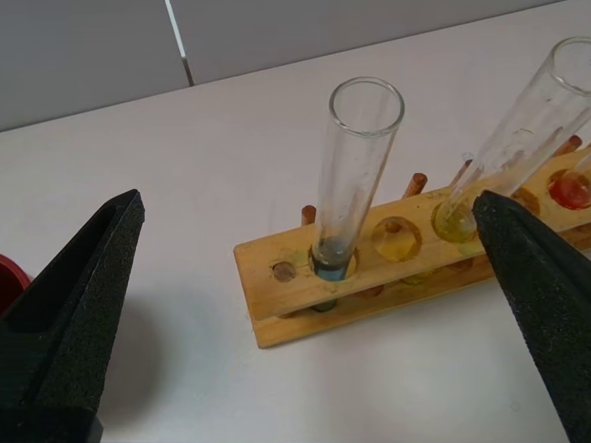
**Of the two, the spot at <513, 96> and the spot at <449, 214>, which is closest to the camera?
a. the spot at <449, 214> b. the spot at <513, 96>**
a

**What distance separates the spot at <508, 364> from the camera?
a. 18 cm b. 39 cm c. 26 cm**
c

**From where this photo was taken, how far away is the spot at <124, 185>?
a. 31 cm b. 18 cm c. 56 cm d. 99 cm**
a

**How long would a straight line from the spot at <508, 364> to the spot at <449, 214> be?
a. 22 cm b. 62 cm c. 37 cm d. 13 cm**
d

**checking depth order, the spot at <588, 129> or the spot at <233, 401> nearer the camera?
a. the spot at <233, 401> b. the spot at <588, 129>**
a

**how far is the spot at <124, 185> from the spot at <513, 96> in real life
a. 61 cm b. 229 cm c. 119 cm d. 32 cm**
d

